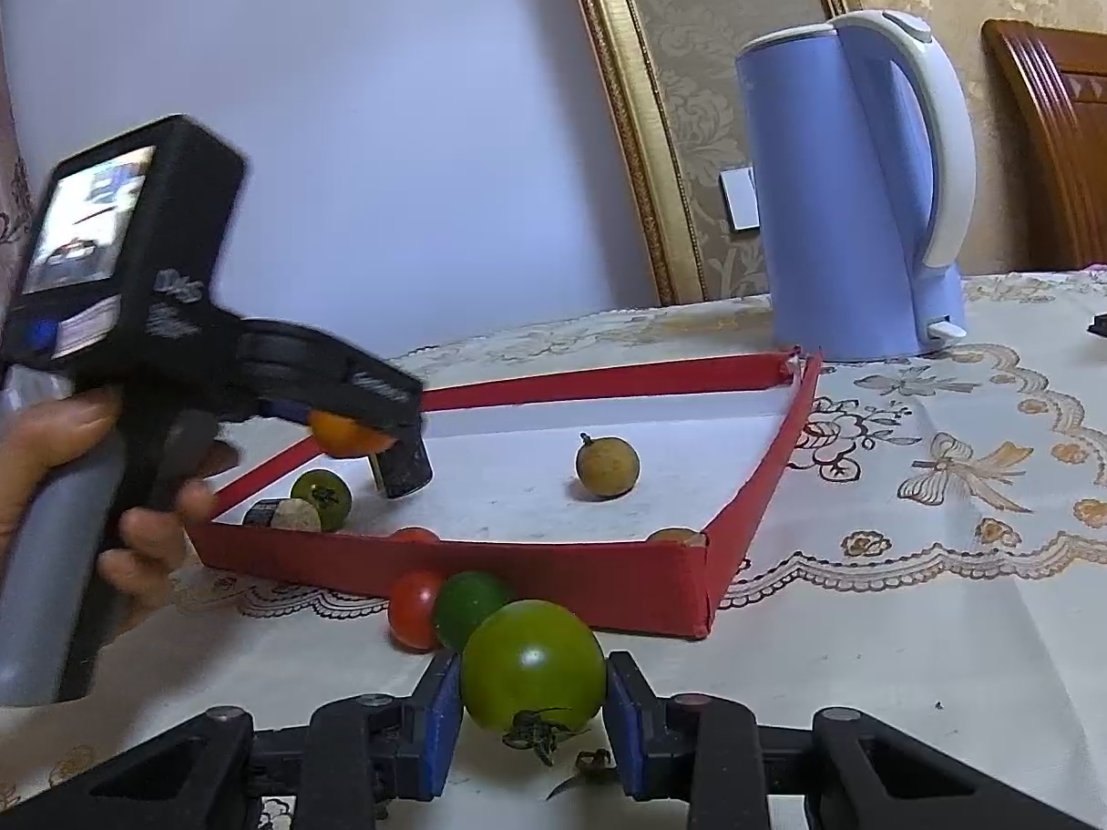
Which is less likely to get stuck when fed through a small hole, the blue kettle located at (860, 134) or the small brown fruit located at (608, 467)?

The small brown fruit.

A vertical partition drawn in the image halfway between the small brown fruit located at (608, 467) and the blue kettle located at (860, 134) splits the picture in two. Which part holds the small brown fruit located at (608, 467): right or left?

Left.

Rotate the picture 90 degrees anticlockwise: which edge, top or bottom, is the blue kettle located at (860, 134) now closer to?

Top.

